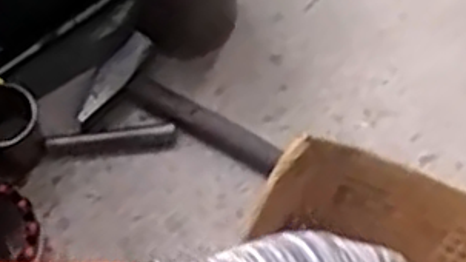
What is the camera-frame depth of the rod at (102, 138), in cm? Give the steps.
Edges: (43, 141), (177, 133)
True size parallel to the image plane ≈ 14.6 cm
Size in the image = √((177 − 43)² + (141 − 133)²) = 134 px
Focal length ≈ 890 px
Depth = focal length × true size / size in the image = 890 × 14.6 / 134 = 97.0 cm
